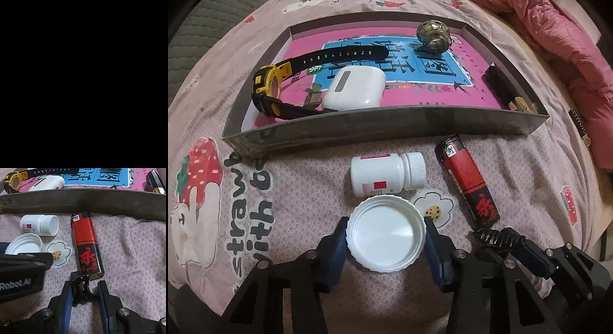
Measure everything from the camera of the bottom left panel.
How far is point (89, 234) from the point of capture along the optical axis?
0.147 metres

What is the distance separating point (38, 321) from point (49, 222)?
0.111 m

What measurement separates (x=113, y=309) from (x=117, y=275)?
5.2 centimetres

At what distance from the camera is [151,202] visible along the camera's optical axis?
0.435 ft

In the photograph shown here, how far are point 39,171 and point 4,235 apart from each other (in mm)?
143

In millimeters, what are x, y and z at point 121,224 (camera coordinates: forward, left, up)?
(149, -43, 30)

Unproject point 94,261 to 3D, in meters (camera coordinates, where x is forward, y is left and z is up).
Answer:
(0.134, -0.011, -0.010)

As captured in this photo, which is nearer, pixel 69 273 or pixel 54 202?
pixel 69 273

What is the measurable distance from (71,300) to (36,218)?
0.105 metres

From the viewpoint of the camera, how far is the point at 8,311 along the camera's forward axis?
123mm

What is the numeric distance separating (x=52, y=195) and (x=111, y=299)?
0.133 m

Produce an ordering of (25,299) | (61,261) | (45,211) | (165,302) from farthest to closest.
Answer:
(45,211) > (61,261) > (25,299) > (165,302)

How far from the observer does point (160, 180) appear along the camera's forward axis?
15.3 cm

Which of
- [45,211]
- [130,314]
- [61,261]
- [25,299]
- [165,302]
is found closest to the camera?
[130,314]

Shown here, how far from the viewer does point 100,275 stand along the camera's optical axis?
0.130 m

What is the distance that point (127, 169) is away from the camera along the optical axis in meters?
0.223

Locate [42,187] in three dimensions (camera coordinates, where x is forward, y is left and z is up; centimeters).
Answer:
(17.9, 5.9, 8.9)

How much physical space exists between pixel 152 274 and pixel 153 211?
0.072 metres

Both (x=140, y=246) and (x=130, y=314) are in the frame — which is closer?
(x=130, y=314)

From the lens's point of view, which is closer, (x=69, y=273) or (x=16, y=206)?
(x=69, y=273)

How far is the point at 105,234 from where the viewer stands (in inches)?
5.96

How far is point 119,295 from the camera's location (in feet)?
0.384

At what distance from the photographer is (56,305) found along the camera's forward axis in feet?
0.276
